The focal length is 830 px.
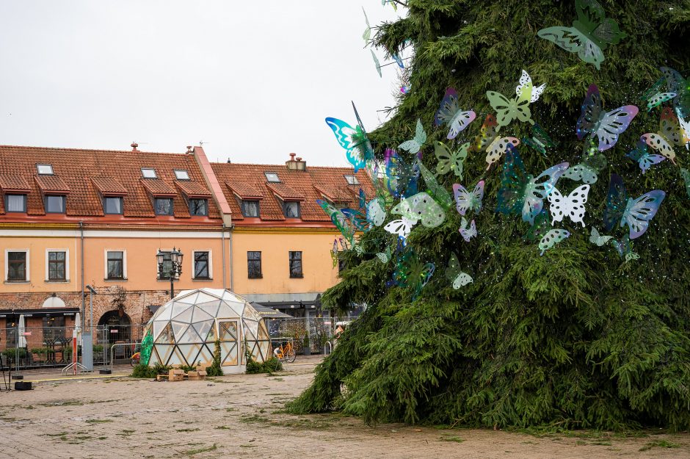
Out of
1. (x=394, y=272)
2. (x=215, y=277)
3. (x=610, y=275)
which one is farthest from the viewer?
(x=215, y=277)

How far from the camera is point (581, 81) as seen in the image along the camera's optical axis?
10086 millimetres

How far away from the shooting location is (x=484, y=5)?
37.6 feet

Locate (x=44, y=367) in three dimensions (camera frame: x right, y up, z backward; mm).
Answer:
(-11503, -5281, -31828)

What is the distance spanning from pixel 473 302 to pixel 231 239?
28269 mm

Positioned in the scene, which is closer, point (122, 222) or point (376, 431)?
point (376, 431)

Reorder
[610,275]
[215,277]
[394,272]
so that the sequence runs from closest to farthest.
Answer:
[610,275]
[394,272]
[215,277]

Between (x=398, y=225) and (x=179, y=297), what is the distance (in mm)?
16810

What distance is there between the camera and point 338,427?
10938mm

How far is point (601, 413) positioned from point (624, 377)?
2.16 feet

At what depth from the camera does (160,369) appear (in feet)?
80.1

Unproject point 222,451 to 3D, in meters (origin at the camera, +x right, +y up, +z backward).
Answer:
(-1.36, -2.46, -9.22)

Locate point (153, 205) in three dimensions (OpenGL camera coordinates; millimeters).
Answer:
(-8500, 1077, -36969)

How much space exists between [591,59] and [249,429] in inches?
254

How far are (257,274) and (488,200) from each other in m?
28.7

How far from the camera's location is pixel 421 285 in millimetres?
11023

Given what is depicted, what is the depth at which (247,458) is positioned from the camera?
8.64 meters

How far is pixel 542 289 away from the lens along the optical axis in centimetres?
934

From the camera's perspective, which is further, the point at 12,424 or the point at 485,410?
the point at 12,424

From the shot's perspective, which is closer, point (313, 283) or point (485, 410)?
point (485, 410)

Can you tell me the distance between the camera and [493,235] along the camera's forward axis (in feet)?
34.9

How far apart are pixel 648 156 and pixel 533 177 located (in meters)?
1.43

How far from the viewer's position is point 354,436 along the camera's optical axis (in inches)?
394
